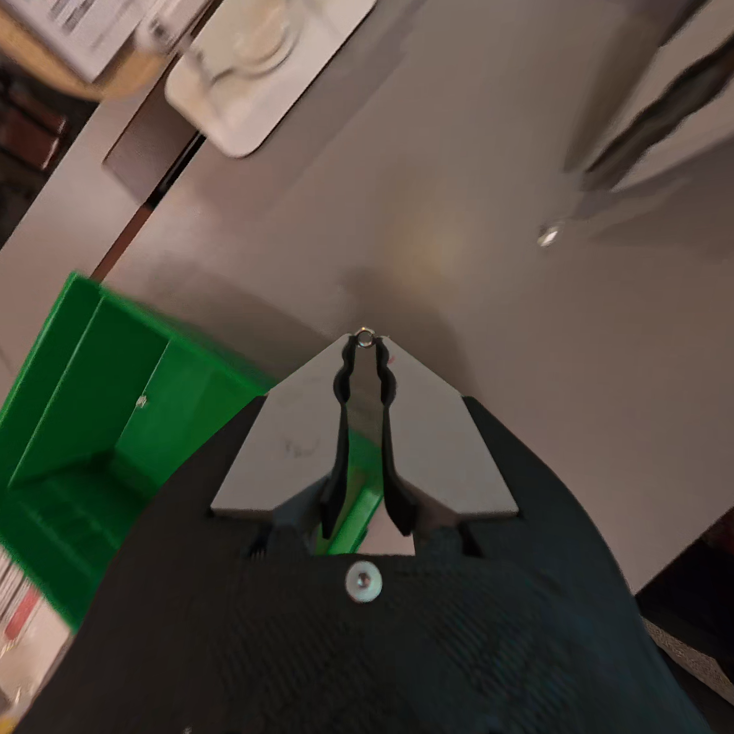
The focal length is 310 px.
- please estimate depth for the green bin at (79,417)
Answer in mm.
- It's about 297 millimetres away.
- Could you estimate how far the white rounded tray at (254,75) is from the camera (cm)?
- 33.5 centimetres.
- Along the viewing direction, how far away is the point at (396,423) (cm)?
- It's 8.6 centimetres away.
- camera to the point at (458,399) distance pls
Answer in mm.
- Close to 95 millimetres.
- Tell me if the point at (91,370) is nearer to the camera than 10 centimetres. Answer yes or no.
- No
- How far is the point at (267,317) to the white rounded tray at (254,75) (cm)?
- It comes to 26.8 centimetres.
